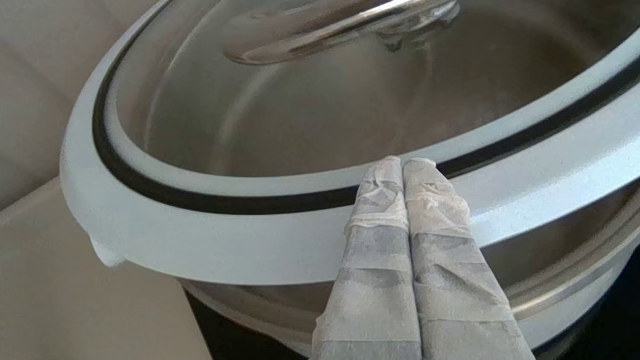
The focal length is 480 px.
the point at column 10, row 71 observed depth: 14.6 in
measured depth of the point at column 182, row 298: 14.3 in
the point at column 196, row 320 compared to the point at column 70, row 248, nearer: the point at column 196, row 320
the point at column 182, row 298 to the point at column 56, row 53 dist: 8.2 in
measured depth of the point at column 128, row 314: 14.6 in
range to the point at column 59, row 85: 15.5 in
